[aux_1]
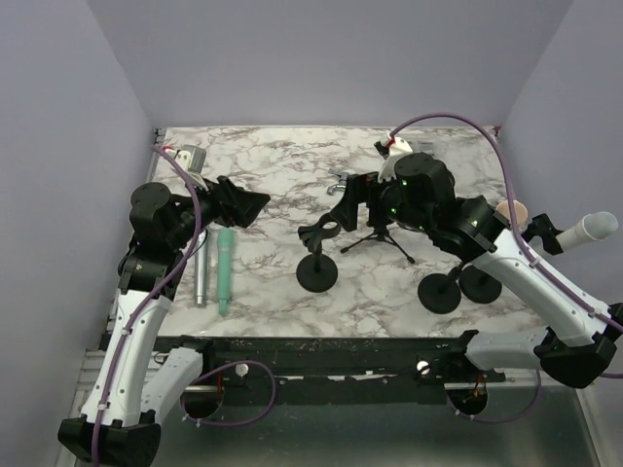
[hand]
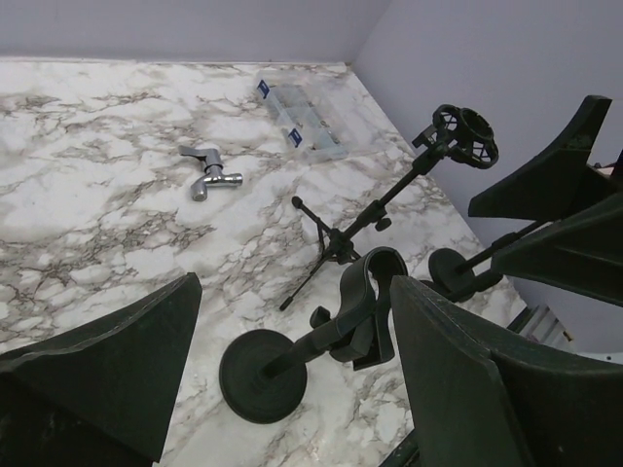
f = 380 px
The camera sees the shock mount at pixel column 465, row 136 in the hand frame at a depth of 0.437 m.
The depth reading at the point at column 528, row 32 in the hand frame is 0.706 m.
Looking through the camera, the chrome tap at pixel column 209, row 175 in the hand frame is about 0.555 m away.
